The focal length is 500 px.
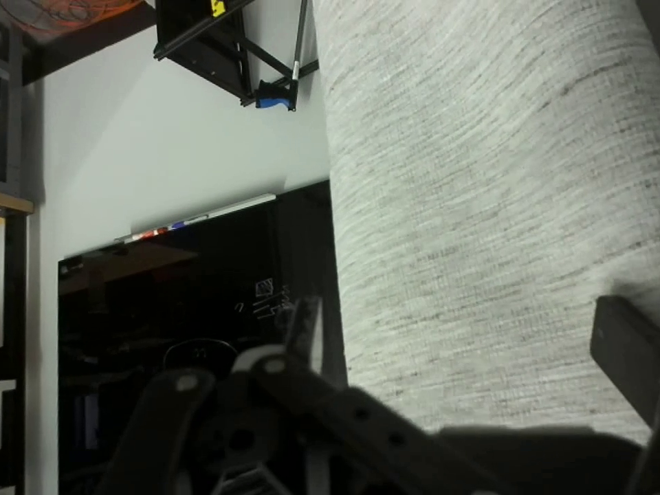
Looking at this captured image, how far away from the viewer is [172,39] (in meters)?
1.460

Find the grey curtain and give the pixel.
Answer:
(500, 207)

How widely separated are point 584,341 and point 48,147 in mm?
2529

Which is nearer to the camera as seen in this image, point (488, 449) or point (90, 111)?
point (488, 449)

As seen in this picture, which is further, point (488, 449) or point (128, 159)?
point (128, 159)

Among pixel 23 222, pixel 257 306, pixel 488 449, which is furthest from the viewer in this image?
pixel 23 222

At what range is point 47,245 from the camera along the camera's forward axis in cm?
212.2

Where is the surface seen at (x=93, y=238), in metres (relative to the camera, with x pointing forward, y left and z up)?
(2.023, 0.918, 0.036)

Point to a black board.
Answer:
(138, 381)

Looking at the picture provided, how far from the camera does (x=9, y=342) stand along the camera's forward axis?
199.5cm

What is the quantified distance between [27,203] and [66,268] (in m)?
0.361

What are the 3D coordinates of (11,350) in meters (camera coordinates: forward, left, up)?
(1.977, 1.200, -0.389)

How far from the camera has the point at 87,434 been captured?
176.7 centimetres

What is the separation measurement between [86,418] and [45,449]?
20.3 cm

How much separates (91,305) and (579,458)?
205.4 centimetres

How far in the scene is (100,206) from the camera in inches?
80.86

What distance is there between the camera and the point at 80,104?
226.3 centimetres

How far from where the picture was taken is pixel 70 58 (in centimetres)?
236.3

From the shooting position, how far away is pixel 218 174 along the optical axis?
1.845m
